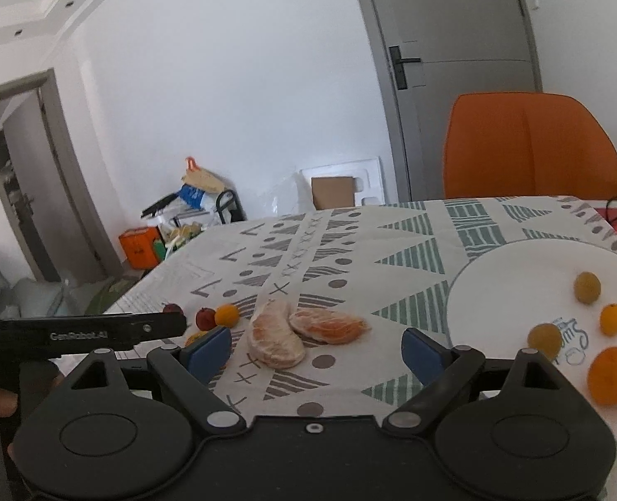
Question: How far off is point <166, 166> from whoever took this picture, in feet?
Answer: 6.5 feet

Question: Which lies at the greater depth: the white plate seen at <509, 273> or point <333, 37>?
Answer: Point <333, 37>

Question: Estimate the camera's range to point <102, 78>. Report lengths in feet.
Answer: 5.7 feet

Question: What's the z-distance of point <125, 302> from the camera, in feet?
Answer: 1.3 feet

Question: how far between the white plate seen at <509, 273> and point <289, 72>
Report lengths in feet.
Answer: 5.3 feet

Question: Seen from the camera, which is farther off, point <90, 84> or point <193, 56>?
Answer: Point <90, 84>

